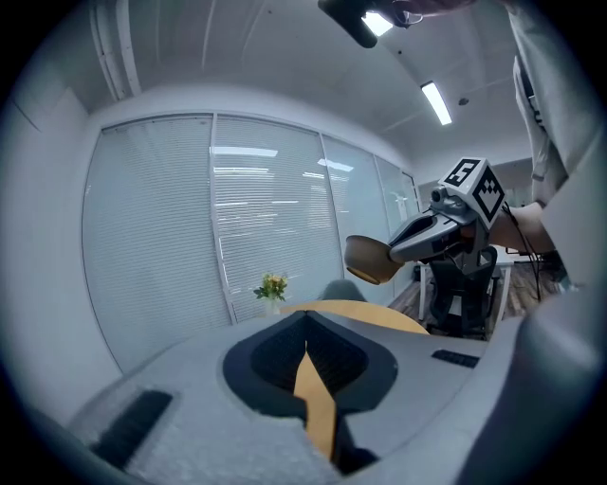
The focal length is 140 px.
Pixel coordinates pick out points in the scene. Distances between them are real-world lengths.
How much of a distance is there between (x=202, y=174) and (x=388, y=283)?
97.16 inches

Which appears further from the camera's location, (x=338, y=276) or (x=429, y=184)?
(x=429, y=184)

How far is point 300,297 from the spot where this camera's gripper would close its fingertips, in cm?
112.9

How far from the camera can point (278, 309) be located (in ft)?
2.261

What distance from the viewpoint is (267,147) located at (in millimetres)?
1079

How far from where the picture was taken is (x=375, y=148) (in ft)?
6.465

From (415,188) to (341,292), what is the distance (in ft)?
11.364

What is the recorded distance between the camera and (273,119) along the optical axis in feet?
3.546

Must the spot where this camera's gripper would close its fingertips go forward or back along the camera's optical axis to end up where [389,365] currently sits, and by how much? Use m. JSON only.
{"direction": "back", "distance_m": 0.066}

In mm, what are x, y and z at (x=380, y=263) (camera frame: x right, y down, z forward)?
(114, 31, 196)

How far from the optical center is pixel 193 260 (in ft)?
2.594

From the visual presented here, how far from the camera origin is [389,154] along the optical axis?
2217mm

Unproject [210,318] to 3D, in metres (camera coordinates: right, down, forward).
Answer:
(-0.639, 0.520, 0.813)

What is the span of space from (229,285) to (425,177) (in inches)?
169.68

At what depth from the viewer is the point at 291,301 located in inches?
44.10

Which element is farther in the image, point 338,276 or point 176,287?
point 338,276

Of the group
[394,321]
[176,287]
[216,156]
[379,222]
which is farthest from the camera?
[379,222]

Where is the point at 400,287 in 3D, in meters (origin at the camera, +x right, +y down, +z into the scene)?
(1.656, 0.758, 2.113)

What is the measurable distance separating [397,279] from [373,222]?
3.671ft

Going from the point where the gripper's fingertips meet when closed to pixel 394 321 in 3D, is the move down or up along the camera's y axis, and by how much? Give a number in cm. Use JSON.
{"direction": "down", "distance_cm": 32.9}

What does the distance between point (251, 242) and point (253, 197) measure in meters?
0.342

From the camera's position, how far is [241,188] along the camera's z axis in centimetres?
96.9

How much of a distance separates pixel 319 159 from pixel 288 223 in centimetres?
78.1

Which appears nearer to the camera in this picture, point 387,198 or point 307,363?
point 307,363

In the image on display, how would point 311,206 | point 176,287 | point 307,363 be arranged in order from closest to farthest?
point 307,363
point 176,287
point 311,206

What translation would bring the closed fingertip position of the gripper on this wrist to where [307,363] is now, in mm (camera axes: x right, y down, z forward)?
(8, 400, 336)

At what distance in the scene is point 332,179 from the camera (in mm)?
1415
